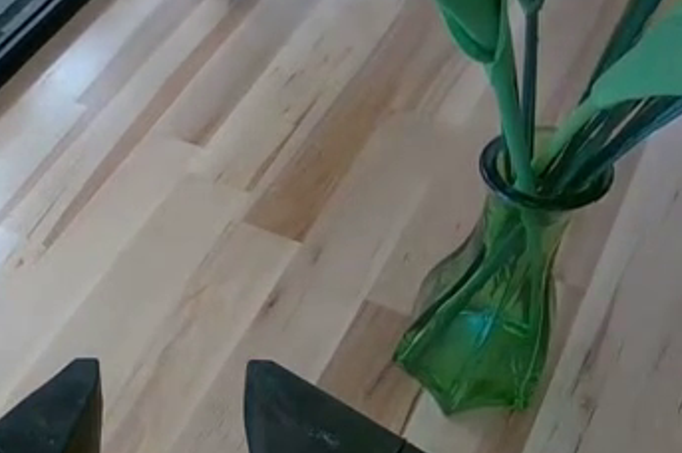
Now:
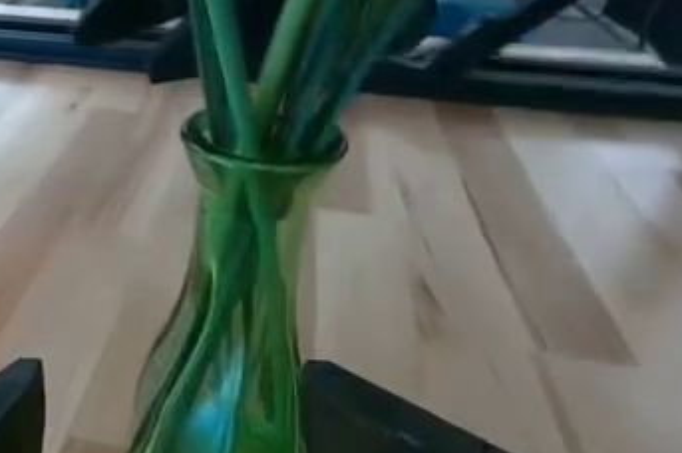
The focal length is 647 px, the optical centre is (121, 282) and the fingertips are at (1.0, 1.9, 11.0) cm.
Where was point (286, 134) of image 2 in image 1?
[555, 183]
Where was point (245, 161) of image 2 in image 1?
[519, 198]
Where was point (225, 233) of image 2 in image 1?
[501, 225]
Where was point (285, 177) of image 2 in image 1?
[550, 212]
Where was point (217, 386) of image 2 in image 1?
[482, 302]
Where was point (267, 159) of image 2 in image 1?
[538, 196]
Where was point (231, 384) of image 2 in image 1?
[494, 301]
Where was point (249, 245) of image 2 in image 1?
[518, 233]
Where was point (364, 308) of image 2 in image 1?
[676, 224]
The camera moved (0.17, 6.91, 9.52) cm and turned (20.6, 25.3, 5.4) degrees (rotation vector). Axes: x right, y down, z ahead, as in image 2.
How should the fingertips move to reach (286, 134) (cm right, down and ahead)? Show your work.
In image 1: (555, 183)
Lens distortion: small
With the camera's turn undone = (555, 183) rotated by (-20.6, -25.3, -5.4) degrees = (218, 397)
Shift in y = 397 − 134 = 263 px
Pixels from centre = 397 − 282 = 115 px
Depth = (focal length × move down − pixels from centre × move ahead) ÷ shift = (647 × 6.91 − 115 × 9.52) ÷ 263 = (4470.77 − 1094.8) ÷ 263 = 3375.97 ÷ 263 = 12.8 cm
Right of the camera = (x − centre x) × depth ÷ focal length = (286 − 121) × 12.8 ÷ 647 = 3.3 cm
Down from the camera = (y − centre y) × depth ÷ focal length = (134 − 282) × 12.8 ÷ 647 = -2.9 cm
From the fingertips = (right, down, depth) − fingertips = (3.3, -2.9, 12.8) − (1.0, 1.9, 11.0) = (2.3, -4.8, 1.8) cm
If I closed now, would that point be between the fingertips? no
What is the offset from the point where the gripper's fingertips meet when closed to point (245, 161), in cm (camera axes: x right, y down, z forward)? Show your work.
In image 1: (519, 198)
Lens distortion: small
With the camera's turn undone = (519, 198) rotated by (-20.6, -25.3, -5.4) degrees = (195, 412)
Shift in y = 412 − 161 = 251 px
Pixels from centre = 412 − 282 = 130 px
Depth = (focal length × move down − pixels from centre × move ahead) ÷ shift = (647 × 6.91 − 130 × 9.52) ÷ 251 = (4470.77 − 1237.6) ÷ 251 = 3233.17 ÷ 251 = 12.9 cm
Right of the camera = (x − centre x) × depth ÷ focal length = (245 − 121) × 12.9 ÷ 647 = 2.5 cm
Down from the camera = (y − centre y) × depth ÷ focal length = (161 − 282) × 12.9 ÷ 647 = -2.4 cm
From the fingertips = (right, down, depth) − fingertips = (2.5, -2.4, 12.9) − (1.0, 1.9, 11.0) = (1.5, -4.3, 1.9) cm
If I closed now, would that point be between the fingertips? no
